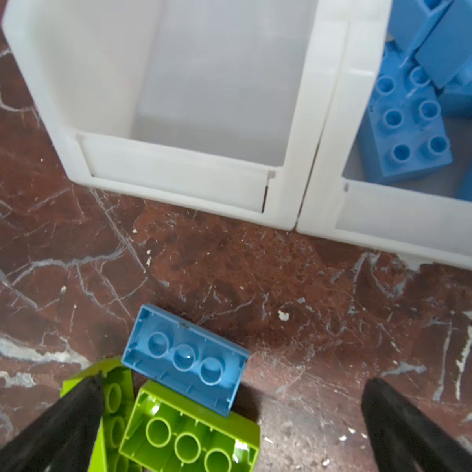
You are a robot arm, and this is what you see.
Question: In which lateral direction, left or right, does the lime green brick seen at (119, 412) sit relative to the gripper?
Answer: Left

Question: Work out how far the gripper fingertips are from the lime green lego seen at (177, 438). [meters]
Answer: ~0.058 m

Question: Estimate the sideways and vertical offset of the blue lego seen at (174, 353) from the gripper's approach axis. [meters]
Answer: 0.028 m to the left and 0.030 m down

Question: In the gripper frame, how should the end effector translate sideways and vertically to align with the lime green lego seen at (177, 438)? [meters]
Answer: 0.024 m to the left and 0.051 m down

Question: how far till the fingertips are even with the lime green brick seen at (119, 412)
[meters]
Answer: ~0.027 m

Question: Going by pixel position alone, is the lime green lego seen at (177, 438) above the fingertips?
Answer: No

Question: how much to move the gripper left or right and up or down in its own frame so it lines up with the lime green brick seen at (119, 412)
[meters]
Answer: 0.057 m to the left and 0.054 m down

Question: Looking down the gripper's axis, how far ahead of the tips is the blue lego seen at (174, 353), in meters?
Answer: ~0.042 m

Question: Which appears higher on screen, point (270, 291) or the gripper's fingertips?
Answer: Point (270, 291)

